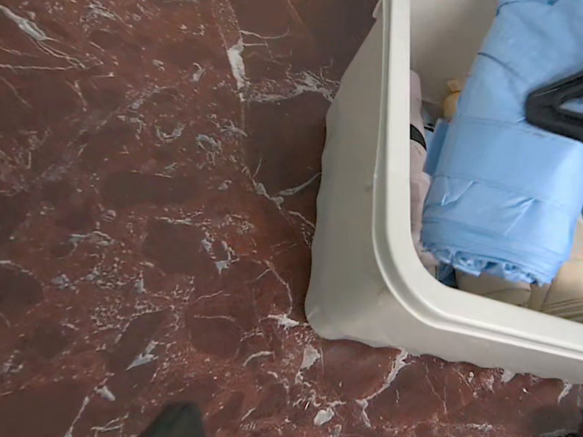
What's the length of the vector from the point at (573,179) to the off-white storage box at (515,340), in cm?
Approximately 7.5 cm.
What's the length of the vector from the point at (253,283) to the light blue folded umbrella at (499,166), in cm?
Approximately 16.8 cm.
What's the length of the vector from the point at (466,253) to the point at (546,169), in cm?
Approximately 5.3 cm.
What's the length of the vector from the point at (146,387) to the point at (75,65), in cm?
Approximately 18.6 cm.
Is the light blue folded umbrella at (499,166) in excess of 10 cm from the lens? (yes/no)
Yes.
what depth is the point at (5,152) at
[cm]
Approximately 30.1 cm.
